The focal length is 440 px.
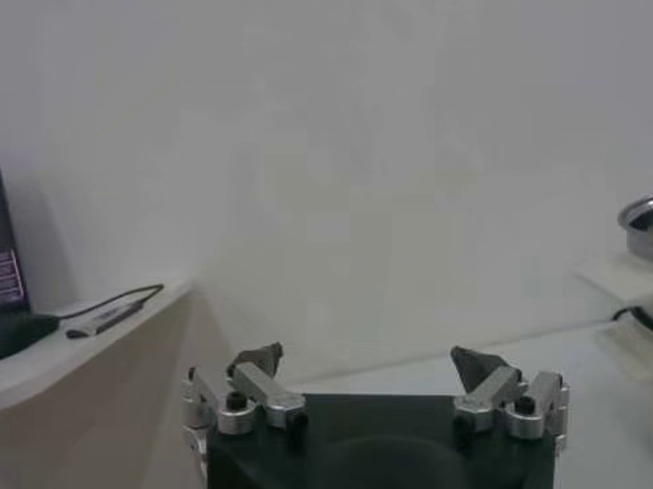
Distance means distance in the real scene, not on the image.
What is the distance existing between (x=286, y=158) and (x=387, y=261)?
21.4cm

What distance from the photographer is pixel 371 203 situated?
0.65 meters

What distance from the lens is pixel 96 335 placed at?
0.47m

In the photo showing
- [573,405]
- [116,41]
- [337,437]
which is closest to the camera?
[337,437]

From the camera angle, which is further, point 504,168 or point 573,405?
point 504,168

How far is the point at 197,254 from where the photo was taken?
0.70m

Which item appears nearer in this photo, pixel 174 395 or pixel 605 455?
pixel 605 455

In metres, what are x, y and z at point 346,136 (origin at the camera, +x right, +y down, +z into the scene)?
(0.030, -0.156, 0.633)

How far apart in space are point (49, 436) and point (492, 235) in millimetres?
828

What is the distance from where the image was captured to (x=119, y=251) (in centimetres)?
71.4

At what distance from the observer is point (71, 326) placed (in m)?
0.53

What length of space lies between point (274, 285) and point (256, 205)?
12.6 cm

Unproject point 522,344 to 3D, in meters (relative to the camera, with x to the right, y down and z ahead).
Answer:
(0.288, 0.148, 0.626)

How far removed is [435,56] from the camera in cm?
59.7

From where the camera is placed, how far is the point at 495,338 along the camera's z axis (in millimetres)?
654

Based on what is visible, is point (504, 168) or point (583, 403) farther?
point (504, 168)

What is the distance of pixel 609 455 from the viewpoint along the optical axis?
389mm

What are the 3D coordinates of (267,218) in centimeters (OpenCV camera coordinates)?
(-8.8, -3.9, 67.0)

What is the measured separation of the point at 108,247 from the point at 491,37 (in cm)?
65.3

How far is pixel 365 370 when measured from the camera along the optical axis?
0.69 metres

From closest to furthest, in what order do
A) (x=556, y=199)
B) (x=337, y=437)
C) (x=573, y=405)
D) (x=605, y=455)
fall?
(x=337, y=437) < (x=605, y=455) < (x=573, y=405) < (x=556, y=199)

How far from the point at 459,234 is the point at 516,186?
10.5 cm

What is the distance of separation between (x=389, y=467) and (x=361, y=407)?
3.8 centimetres
